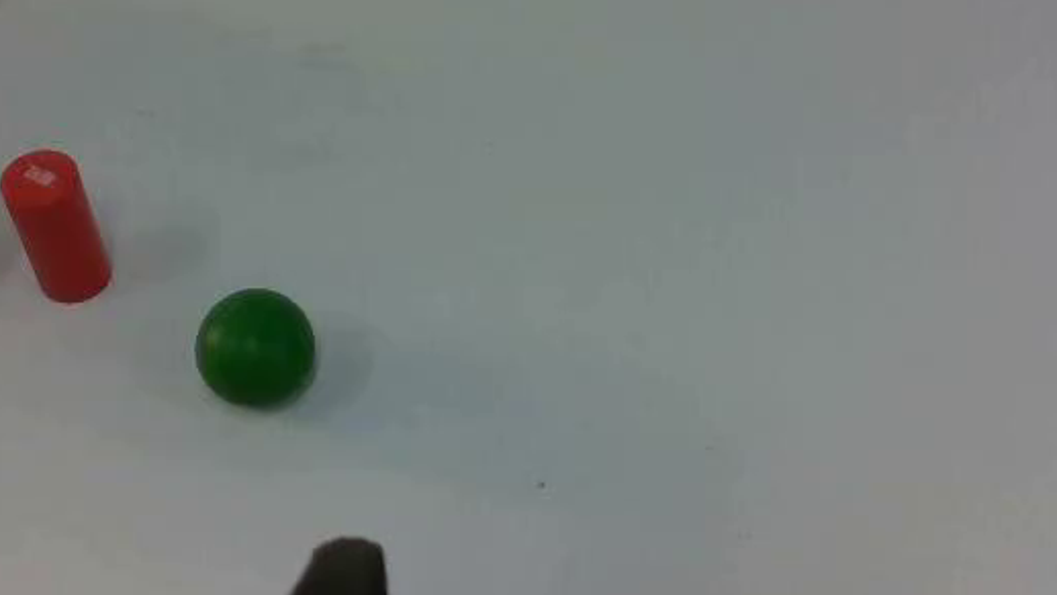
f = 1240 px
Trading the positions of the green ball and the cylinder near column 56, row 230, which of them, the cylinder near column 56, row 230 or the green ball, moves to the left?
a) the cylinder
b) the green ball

b)

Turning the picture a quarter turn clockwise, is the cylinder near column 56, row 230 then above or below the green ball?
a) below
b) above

b)

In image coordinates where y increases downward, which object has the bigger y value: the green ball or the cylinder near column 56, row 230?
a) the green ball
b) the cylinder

a)

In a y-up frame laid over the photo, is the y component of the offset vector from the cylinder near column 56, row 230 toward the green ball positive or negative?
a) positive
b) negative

b)

